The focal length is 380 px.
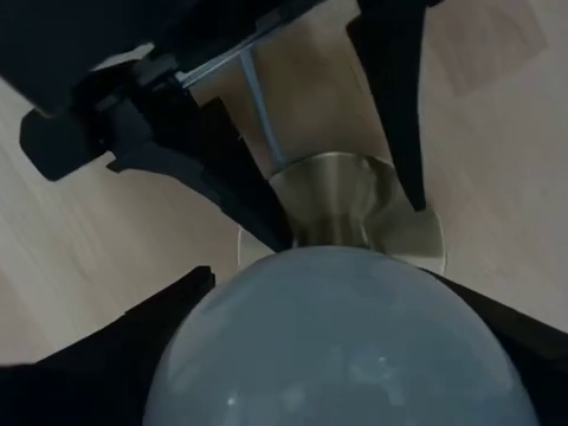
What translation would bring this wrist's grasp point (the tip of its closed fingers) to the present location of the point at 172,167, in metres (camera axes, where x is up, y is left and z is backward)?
(0.036, 0.046, -0.021)

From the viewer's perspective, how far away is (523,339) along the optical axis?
0.066 metres

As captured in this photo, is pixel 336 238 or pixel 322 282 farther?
pixel 336 238

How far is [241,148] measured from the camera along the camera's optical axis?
15.6cm

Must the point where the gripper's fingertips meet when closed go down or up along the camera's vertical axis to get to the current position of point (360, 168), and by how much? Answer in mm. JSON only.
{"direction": "up", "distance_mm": 39}

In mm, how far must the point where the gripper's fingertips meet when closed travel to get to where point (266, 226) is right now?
43

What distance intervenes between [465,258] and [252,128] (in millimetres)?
110

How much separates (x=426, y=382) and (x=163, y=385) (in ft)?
0.132

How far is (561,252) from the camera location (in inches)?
6.42

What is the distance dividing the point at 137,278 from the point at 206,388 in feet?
0.486

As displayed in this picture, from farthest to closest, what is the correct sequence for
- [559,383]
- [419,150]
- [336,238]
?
[336,238] > [419,150] > [559,383]

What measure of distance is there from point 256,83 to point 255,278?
123mm

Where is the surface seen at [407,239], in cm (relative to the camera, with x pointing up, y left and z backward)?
(-1.1, -5.2, -16.3)

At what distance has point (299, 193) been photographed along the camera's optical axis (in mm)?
166

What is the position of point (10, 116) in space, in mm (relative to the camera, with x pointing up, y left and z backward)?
(47, 134, -184)

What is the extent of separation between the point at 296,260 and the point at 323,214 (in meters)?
0.099

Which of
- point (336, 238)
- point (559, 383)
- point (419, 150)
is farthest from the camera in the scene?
point (336, 238)

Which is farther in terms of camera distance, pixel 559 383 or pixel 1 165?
pixel 1 165

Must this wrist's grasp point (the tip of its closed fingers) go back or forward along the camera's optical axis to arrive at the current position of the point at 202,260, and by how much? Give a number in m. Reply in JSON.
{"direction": "forward", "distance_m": 0.074}

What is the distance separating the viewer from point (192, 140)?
134 millimetres

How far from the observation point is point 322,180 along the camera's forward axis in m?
0.164

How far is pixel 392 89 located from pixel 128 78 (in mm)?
85

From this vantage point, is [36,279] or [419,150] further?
[36,279]

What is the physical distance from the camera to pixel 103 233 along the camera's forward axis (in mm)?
188

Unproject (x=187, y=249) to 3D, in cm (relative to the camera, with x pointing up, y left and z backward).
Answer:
(-1.7, 4.6, -18.4)

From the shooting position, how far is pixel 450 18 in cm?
15.5

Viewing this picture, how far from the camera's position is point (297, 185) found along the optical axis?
0.546 ft
